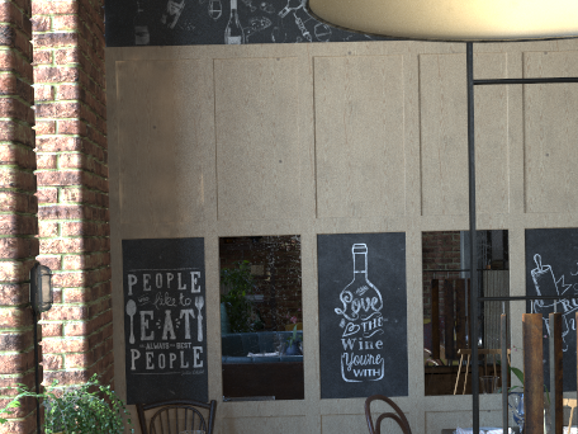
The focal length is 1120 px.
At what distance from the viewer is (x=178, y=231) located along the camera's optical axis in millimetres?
5150

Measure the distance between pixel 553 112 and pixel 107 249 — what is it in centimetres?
214

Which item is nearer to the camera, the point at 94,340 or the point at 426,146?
the point at 94,340

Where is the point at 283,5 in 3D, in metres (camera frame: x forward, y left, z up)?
(5.22, 0.03, 0.97)

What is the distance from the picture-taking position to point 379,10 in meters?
1.37

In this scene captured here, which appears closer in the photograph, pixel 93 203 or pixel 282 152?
pixel 93 203

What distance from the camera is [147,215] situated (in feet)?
16.9

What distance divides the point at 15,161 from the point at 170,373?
86.2 inches

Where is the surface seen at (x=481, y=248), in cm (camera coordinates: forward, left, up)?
(520, -89, -15)

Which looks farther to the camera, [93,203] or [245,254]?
[245,254]

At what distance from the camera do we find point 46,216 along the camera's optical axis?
4347 millimetres

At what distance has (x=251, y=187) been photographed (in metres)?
5.18

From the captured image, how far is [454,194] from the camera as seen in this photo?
5.20 m

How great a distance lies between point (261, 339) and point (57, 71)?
1582 mm

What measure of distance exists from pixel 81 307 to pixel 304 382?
1268 millimetres

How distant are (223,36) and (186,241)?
960mm

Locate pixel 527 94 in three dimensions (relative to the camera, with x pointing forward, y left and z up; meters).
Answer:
(5.22, -1.10, 0.56)

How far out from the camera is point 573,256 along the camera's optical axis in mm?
5214

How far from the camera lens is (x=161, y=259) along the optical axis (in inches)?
203

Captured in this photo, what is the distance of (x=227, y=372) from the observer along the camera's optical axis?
203 inches

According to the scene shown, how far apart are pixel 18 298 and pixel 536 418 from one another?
5.28 feet
